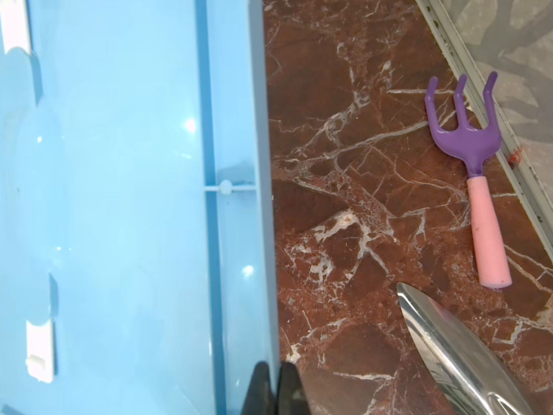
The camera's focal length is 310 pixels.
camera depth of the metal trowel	30cm.
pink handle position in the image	<489, 233>
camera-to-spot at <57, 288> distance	14cm.
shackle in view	No.
